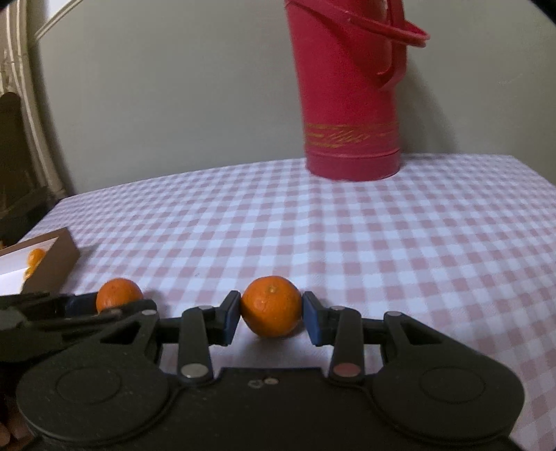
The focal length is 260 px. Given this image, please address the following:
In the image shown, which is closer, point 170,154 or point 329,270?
point 329,270

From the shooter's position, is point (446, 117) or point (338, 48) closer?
point (338, 48)

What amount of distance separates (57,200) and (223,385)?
0.822 meters

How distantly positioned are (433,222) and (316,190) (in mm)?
154

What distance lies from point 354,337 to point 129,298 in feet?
0.535

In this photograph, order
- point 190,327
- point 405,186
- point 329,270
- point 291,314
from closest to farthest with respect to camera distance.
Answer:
point 190,327 < point 291,314 < point 329,270 < point 405,186

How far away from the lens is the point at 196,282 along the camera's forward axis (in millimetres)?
216

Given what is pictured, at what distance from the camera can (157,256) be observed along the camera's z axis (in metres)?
0.259

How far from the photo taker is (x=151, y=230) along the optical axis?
31.2 centimetres

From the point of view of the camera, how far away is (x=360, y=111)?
0.944 feet

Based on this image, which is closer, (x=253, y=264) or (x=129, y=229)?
(x=253, y=264)

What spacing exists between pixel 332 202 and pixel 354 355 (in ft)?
0.814

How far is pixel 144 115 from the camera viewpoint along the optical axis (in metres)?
0.467

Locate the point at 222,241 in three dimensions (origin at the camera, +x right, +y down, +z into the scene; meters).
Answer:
(-0.051, 0.006, 0.265)

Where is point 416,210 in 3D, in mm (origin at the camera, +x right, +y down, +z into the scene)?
(160, -27, 256)

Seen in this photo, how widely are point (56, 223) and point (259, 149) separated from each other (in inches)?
18.46

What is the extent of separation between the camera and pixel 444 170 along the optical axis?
13.08 inches

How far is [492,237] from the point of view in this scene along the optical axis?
7.55 inches

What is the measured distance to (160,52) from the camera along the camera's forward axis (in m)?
0.387

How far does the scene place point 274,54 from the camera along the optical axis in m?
0.377

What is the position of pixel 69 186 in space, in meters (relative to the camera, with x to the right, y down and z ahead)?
(-0.615, -0.148, 0.601)

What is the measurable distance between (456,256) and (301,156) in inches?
13.93

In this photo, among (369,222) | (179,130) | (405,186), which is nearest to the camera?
(369,222)
